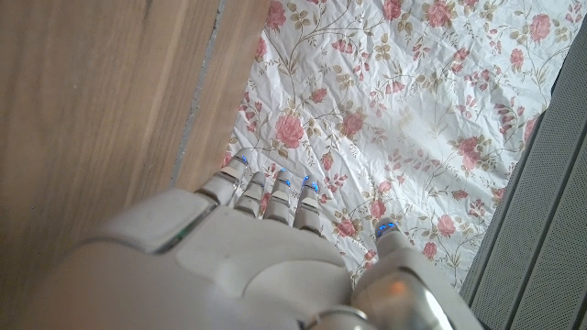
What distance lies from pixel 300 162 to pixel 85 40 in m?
0.47

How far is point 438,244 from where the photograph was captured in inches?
24.78

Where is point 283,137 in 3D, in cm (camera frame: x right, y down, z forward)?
(-3.5, -8.8, 55.2)

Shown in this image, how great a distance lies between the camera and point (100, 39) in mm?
127

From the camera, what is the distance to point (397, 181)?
1.968 feet

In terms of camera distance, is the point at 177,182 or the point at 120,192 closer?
the point at 120,192

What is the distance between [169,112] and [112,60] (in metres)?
0.09

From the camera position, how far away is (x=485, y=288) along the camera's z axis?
3.983 ft

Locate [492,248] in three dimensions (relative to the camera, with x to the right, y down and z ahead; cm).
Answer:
(118.5, 43.0, 124.8)

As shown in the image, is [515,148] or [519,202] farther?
[519,202]

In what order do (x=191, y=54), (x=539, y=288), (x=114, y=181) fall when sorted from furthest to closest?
1. (x=539, y=288)
2. (x=191, y=54)
3. (x=114, y=181)

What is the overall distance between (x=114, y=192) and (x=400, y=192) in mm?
627

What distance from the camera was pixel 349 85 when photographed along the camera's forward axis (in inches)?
21.39

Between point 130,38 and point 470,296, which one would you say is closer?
point 130,38

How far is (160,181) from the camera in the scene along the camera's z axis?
0.25 metres

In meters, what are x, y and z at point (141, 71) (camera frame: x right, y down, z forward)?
(-0.127, -0.077, 0.168)

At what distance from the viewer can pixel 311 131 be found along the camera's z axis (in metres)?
0.56

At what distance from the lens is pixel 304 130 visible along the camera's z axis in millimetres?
559

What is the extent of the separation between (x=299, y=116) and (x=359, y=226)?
0.34 metres

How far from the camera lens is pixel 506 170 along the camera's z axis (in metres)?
0.61

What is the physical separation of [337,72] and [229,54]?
0.29 metres

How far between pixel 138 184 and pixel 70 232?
6.8cm

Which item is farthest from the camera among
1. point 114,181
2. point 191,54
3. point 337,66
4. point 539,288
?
point 539,288
